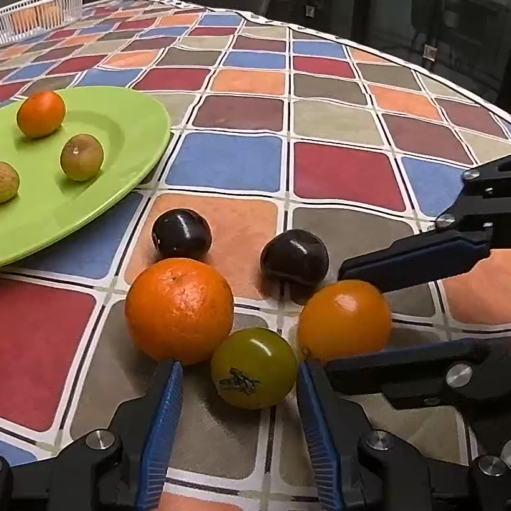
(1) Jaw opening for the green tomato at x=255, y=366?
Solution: 1.1 in.
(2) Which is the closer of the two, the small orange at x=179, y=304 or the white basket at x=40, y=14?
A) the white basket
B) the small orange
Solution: B)
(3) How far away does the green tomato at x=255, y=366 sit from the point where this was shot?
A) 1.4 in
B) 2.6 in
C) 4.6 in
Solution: C)
